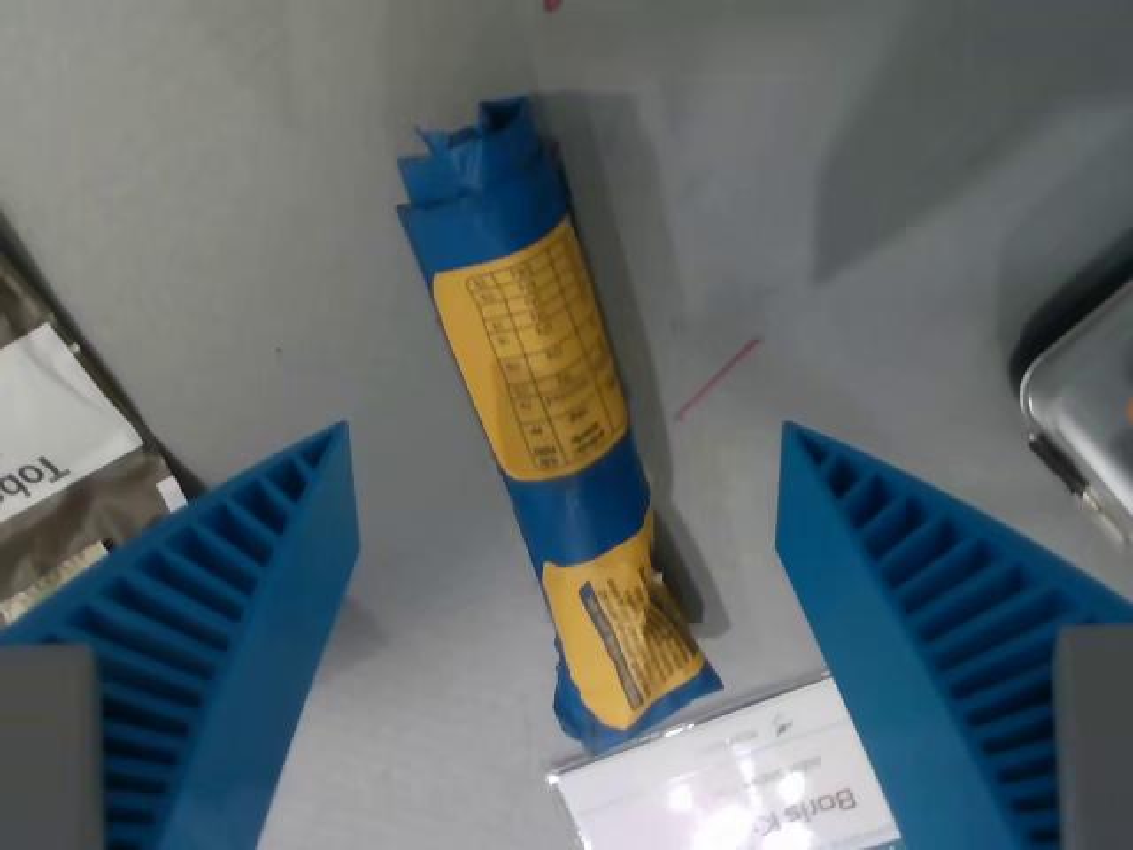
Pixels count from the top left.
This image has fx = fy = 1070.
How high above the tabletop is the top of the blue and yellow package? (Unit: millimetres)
Its top is 33 mm up.
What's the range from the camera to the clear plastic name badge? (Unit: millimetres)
It's roughly 302 mm from the lens.
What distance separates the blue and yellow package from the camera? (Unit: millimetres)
Somewhere near 210 mm.
